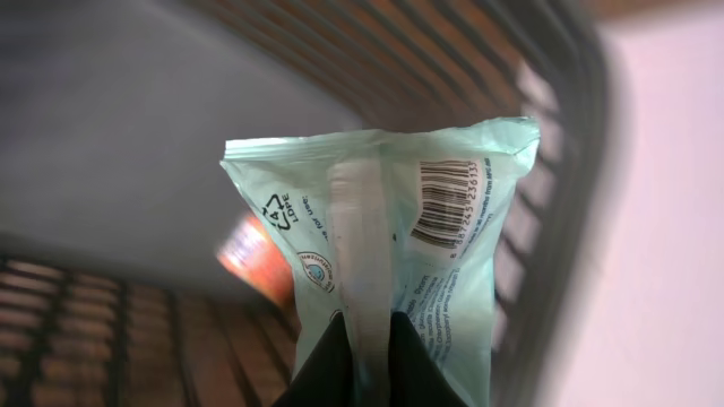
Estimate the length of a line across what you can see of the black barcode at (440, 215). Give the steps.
Real size ≈ 2.3 cm
Endpoints: (437, 246), (448, 161)
Size in pixels = √((448 − 437)² + (246 − 161)²) = 86 px
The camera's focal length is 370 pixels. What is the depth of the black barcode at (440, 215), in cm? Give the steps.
Depth = focal length × real size / size in pixels = 370 × 2.3 / 86 = 9.9 cm
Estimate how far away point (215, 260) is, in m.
0.34
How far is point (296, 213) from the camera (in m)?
0.10
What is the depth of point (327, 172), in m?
0.10
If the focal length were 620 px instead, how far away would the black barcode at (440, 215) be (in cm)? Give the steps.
Depth = focal length × real size / size in pixels = 620 × 2.3 / 86 = 16.6 cm
